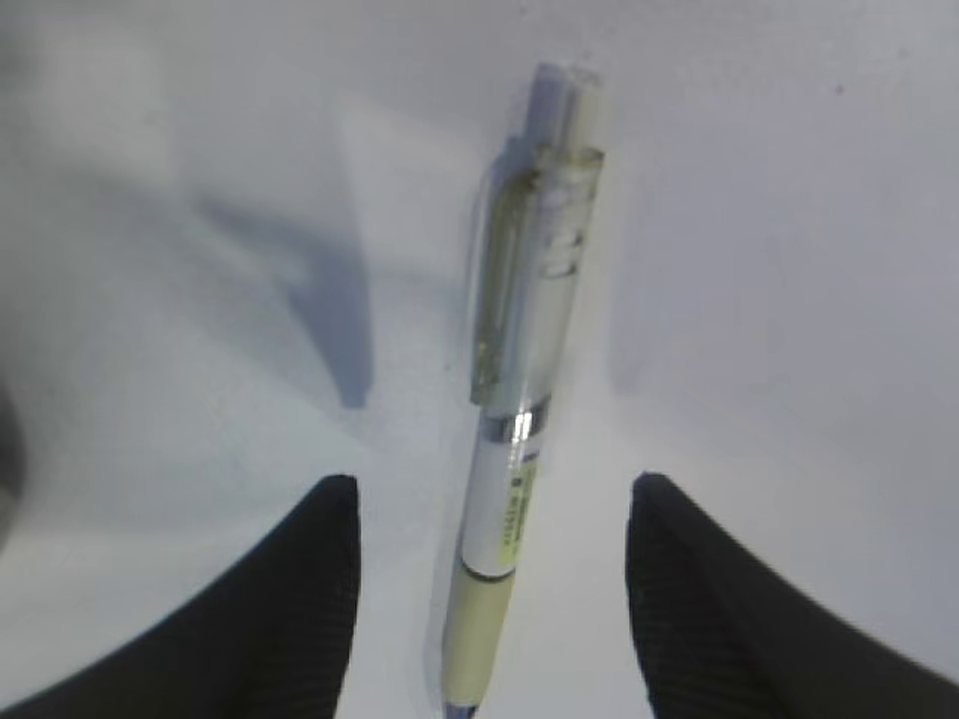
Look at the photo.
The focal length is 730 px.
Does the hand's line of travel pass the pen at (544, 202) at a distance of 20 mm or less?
No

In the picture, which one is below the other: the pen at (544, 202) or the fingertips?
The fingertips.

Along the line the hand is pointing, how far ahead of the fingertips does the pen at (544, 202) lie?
About 0.01 m.

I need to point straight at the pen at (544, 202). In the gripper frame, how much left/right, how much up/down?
Right 0.01 m and up 0.05 m.

